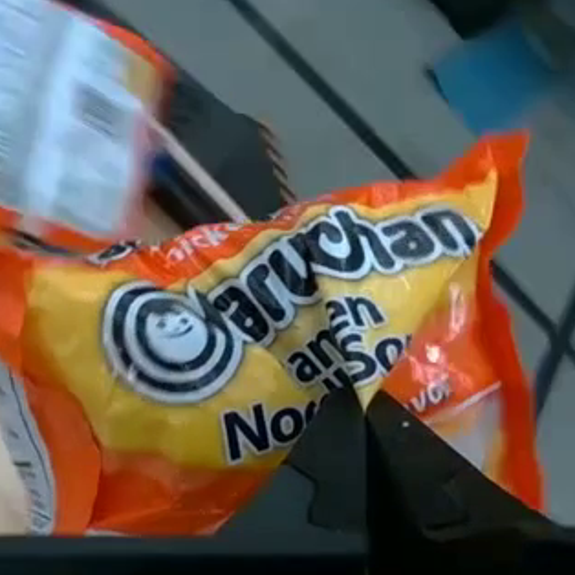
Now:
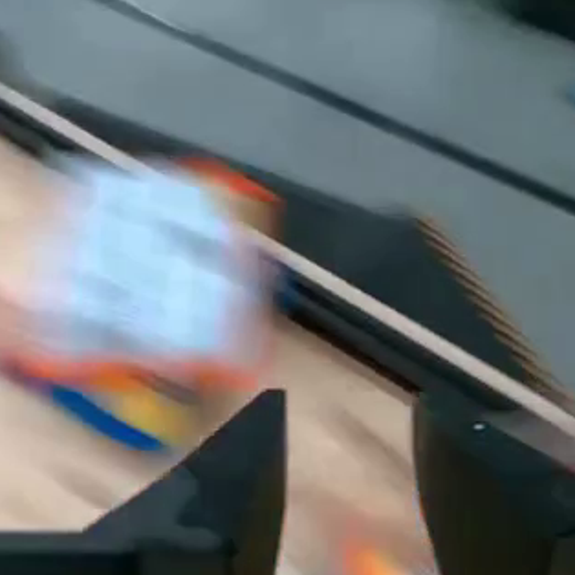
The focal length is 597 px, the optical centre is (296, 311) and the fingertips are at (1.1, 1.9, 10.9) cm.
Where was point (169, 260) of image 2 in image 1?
[51, 101]
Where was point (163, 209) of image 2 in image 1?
[54, 42]
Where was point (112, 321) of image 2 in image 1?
out of view
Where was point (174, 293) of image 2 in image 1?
[50, 136]
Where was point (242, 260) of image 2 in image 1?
[125, 124]
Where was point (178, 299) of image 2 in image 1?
[55, 146]
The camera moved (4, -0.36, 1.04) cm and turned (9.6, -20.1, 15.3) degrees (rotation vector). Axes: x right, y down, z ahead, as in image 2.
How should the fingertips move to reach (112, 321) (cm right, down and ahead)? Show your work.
Match in image 1: out of view, so can't triangulate
Depth by eye ~ 30.0 cm
Right of the camera = (x - centre x) * depth / focal length = (112 - 296) * 30.0 / 597 = -9.2 cm
Down from the camera = (y - centre y) * depth / focal length = (321 - 311) * 30.0 / 597 = 0.5 cm
From the fingertips = (right, down, depth) - fingertips = (-9.2, 0.5, 30.0) - (1.1, 1.9, 10.9) = (-10.3, -1.4, 19.1) cm
Between the fingers? no
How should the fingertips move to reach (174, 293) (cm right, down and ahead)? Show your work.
Match in image 1: (50, 136)
Lens distortion: small
With the camera's turn undone = (50, 136) rotated by (-9.6, 20.1, -15.3) degrees = (253, 287)
Disparity in x = 253 - 174 = 79 px
Pixels from centre = 253 - 296 = -43 px
Depth = (focal length * move right - pixels from centre * move ahead) / disparity = (597 * 4 - (-43) * 1.04) / 79 = (2388 - (-44.72)) / 79 = 2432.72 / 79 = 30.8 cm
Right of the camera = (x - centre x) * depth / focal length = (174 - 296) * 30.8 / 597 = -6.3 cm
Down from the camera = (y - centre y) * depth / focal length = (293 - 311) * 30.8 / 597 = -0.9 cm
From the fingertips = (right, down, depth) - fingertips = (-6.3, -0.9, 30.8) - (1.1, 1.9, 10.9) = (-7.4, -2.8, 19.9) cm
Between the fingers? no
